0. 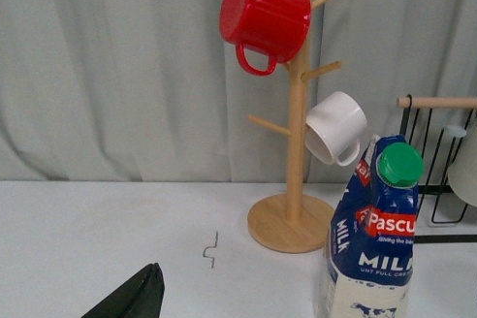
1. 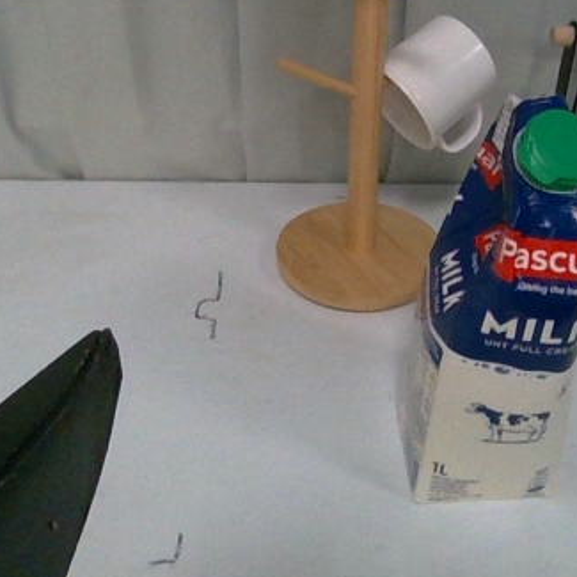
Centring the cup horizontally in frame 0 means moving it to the left.
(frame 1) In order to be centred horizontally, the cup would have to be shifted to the left.
